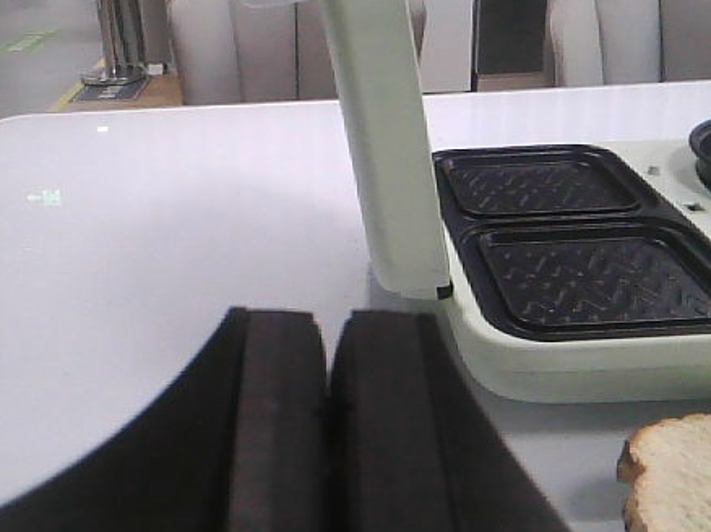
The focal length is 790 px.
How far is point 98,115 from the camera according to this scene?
0.909 m

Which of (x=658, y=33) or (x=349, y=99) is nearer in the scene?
(x=349, y=99)

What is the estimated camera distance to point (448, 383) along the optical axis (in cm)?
9.8

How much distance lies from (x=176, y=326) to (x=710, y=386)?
0.300 m

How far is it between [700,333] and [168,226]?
16.08 inches

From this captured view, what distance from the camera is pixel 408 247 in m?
0.337

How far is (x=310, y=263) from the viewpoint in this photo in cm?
56.9

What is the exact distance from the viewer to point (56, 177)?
2.407ft

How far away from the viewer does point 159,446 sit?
8.2 centimetres

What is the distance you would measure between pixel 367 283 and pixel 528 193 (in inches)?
4.80

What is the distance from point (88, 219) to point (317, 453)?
0.603 metres

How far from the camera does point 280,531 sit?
7.6cm

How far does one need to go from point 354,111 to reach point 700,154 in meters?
0.297

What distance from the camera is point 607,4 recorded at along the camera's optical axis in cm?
135.5

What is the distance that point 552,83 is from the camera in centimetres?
131.1

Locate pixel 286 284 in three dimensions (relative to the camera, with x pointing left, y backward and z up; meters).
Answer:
(0.047, -0.544, -0.013)

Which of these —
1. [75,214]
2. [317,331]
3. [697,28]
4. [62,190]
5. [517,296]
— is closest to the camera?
[317,331]

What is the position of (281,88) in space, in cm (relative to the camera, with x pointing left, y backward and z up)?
(15.7, -165.7, 37.6)

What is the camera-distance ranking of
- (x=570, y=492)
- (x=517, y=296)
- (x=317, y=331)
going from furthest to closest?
1. (x=517, y=296)
2. (x=570, y=492)
3. (x=317, y=331)

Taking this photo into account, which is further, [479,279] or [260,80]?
[260,80]

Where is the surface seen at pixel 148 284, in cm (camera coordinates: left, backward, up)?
(14.3, -55.0, -1.3)

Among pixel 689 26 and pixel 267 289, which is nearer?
pixel 267 289

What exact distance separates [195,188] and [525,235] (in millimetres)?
341
